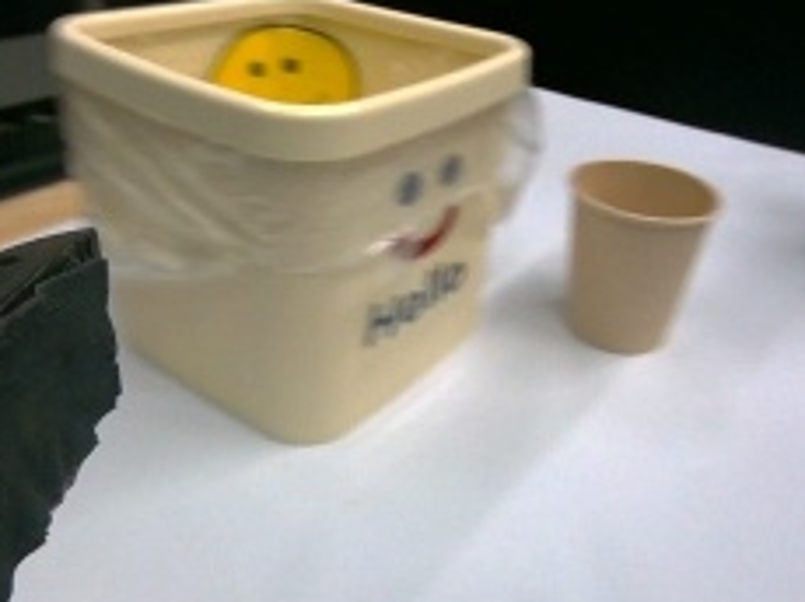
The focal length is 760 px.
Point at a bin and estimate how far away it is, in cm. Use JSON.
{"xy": [292, 218], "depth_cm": 26.3}
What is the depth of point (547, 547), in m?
0.277
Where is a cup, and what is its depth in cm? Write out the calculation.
Location: (617, 295)
Edge pixels: (638, 352), (646, 164)
Apparent span = √((646 − 638)² + (352 − 164)²) = 188 px
Real span ≈ 10.0 cm
Distance = focal length × real span ÷ apparent span = 760 × 10.0 ÷ 188 = 40.4 cm
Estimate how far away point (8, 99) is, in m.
2.055
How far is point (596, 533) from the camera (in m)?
0.283
